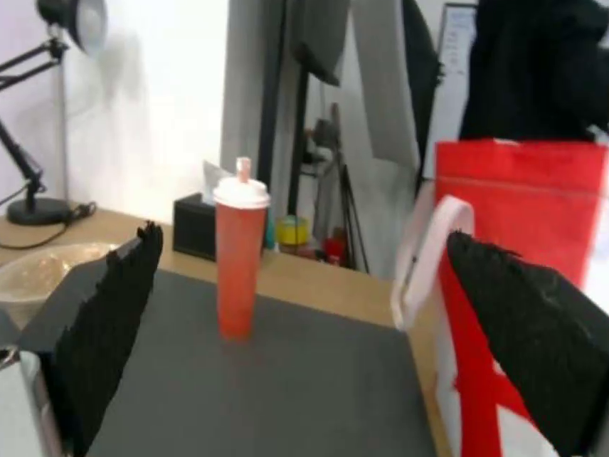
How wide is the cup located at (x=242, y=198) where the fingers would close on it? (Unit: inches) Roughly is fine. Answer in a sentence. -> From the image, the width of the cup located at (x=242, y=198) is estimated at 3 in.
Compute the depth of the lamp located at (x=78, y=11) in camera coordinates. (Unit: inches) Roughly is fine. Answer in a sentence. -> The camera sees the lamp located at (x=78, y=11) at a depth of 31 in.
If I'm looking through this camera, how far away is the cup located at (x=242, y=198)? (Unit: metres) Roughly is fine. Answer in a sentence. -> In camera coordinates, the cup located at (x=242, y=198) has a depth of 0.50 m.
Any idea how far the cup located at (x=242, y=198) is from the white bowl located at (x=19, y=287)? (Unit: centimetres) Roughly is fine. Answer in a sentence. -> As the crow flies, the cup located at (x=242, y=198) to the white bowl located at (x=19, y=287) is 35 cm.
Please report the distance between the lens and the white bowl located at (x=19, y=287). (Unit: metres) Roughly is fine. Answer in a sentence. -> The camera sees the white bowl located at (x=19, y=287) at a depth of 0.51 m.
